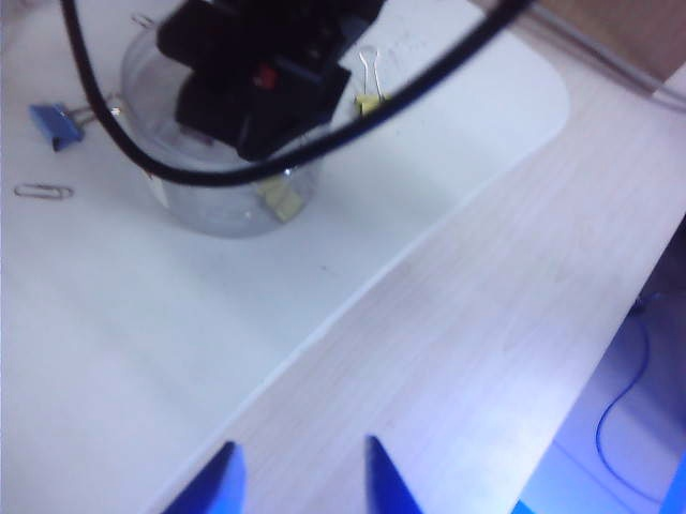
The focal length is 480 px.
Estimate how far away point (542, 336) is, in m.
0.350
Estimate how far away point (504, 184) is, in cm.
40.0
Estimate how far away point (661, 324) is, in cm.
140.6
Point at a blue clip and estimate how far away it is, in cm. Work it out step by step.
Location: (54, 120)
Opposite edges: (43, 104), (72, 143)
Size in the image = sqrt((72 - 43)^2 + (143 - 104)^2) = 49 px
True size: about 2.7 cm
Depth = focal length * true size / size in the image = 480 * 2.7 / 49 = 26.4 cm
